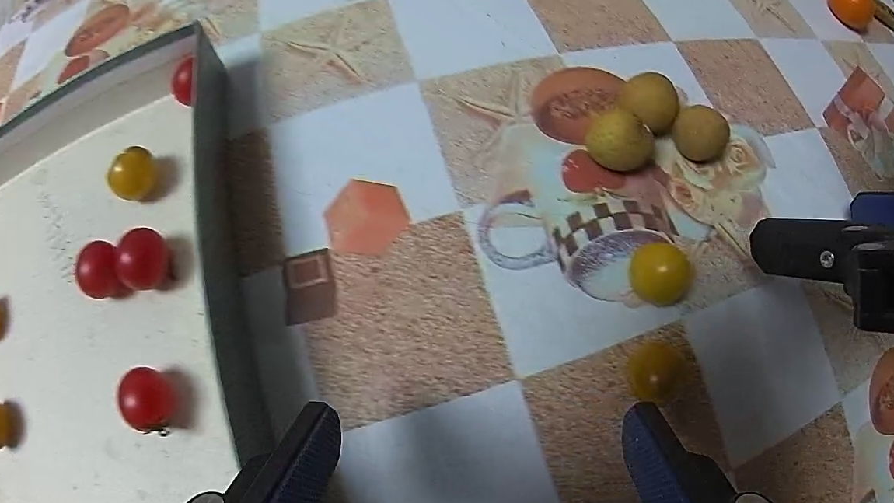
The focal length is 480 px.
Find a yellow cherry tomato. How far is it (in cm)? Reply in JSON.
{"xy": [661, 272], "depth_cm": 15.6}
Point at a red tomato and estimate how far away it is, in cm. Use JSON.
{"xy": [142, 258], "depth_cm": 13.9}
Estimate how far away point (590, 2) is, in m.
0.214
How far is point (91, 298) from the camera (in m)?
0.150
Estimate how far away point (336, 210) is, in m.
0.172
